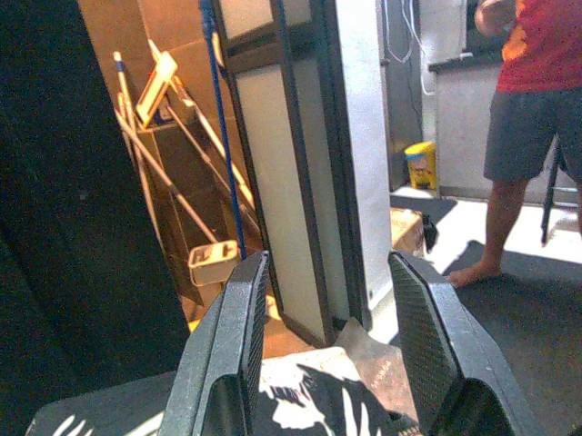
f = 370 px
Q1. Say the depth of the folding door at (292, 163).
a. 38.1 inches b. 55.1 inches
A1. a

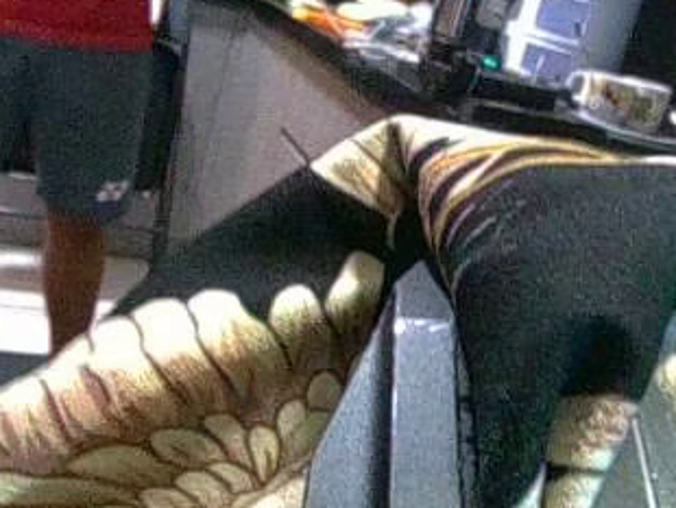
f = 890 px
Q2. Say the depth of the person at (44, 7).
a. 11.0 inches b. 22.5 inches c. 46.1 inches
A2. c

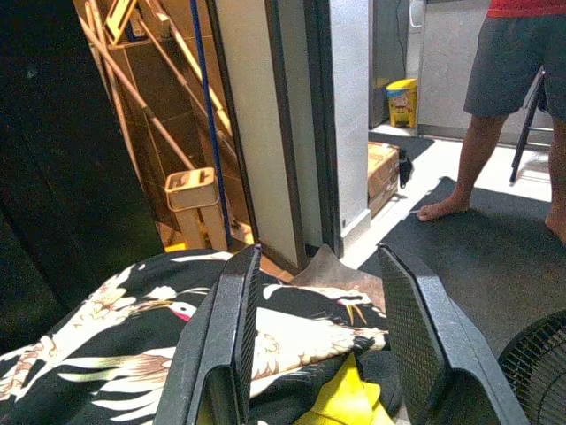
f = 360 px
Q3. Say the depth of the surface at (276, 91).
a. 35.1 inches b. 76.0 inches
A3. a

